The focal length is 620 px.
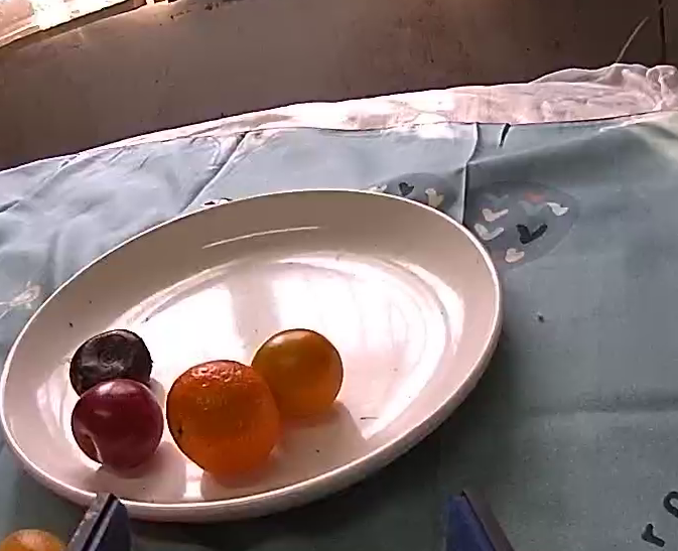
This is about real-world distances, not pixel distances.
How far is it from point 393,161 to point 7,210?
0.405m

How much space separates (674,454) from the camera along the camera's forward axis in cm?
20.0

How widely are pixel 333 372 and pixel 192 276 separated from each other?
161 millimetres

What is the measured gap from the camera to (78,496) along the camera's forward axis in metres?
0.204

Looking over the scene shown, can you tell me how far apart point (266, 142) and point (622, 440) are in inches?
17.75

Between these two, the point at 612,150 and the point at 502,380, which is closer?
the point at 502,380

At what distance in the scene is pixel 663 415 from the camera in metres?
0.217

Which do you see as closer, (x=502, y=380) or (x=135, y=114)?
(x=502, y=380)

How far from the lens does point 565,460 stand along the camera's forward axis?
0.214 metres

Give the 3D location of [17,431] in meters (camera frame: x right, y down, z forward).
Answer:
(-0.145, 0.068, 0.246)

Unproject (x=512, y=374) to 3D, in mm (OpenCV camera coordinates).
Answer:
(76, 41, 260)

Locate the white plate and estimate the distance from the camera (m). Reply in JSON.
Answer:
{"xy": [402, 254], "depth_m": 0.350}

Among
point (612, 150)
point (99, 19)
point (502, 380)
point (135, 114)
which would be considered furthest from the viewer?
point (135, 114)

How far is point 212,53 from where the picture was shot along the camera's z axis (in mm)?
1070

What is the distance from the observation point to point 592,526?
0.619 ft

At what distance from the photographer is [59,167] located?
2.222ft

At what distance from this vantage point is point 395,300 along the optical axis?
32.4cm

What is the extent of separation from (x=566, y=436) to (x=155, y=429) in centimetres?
16.6
